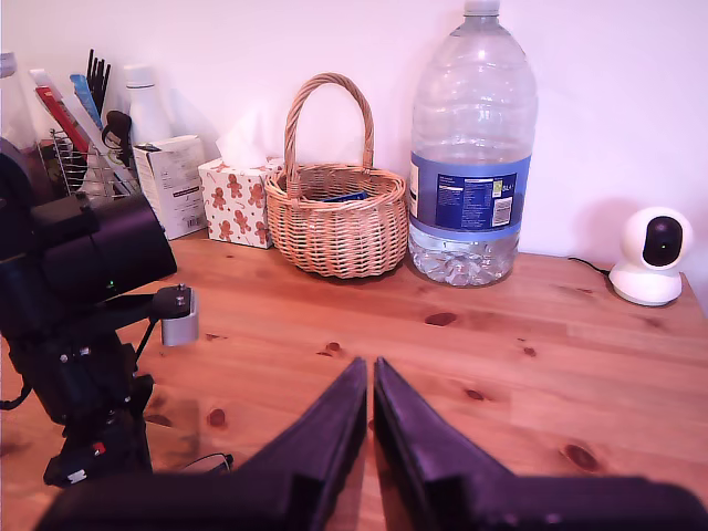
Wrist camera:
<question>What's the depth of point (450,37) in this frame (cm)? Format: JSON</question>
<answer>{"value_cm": 61.3}</answer>
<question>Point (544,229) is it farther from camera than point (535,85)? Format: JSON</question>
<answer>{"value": true}</answer>
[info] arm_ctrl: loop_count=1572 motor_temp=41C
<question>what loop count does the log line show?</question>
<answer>a loop count of 1572</answer>
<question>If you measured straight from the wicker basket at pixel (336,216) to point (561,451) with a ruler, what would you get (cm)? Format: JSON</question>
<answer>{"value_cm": 36.9}</answer>
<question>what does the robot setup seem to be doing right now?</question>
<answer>waiting over a table, not holding anything</answer>
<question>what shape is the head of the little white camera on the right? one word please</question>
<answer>round</answer>
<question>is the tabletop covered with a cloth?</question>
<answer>no, the wooden surface is bare.</answer>
